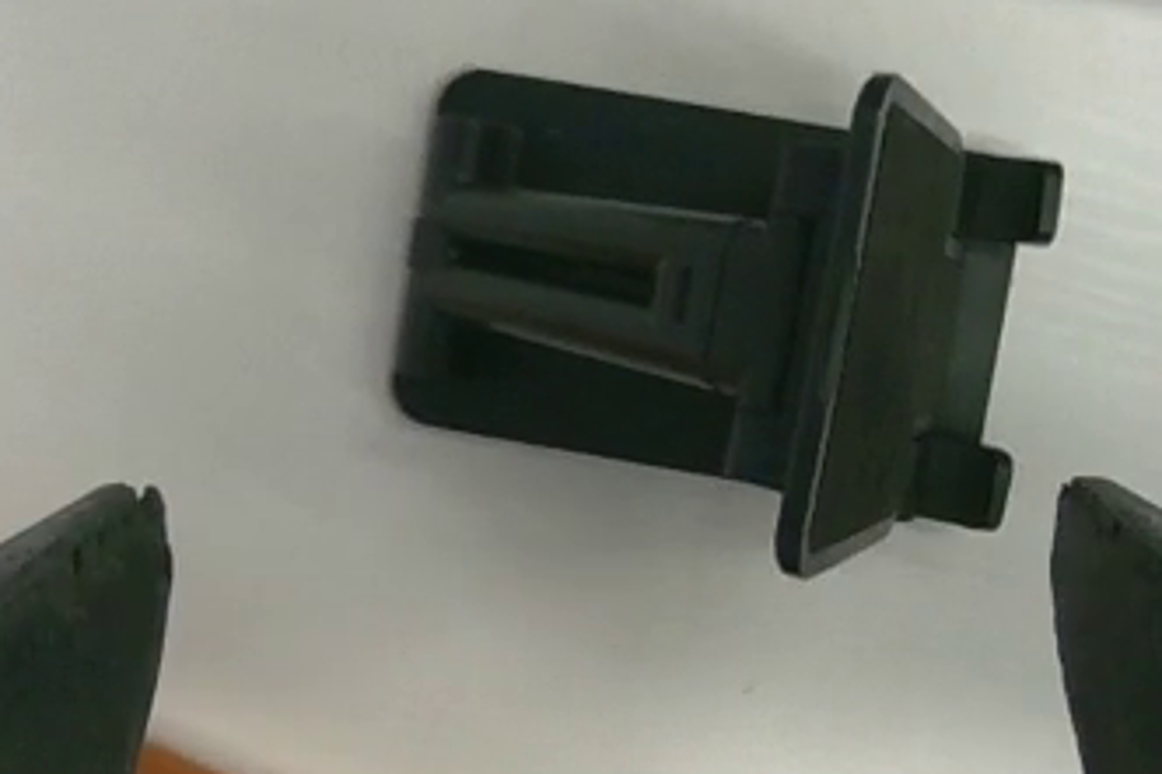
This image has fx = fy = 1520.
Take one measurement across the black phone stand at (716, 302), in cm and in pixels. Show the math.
True span ≈ 11.2 cm
Edges: (410, 248), (996, 353)
Span in pixels = √((996 − 410)² + (353 − 248)²) = 595 px
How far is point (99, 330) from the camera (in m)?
0.304
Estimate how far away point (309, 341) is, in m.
0.302
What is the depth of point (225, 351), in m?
0.303
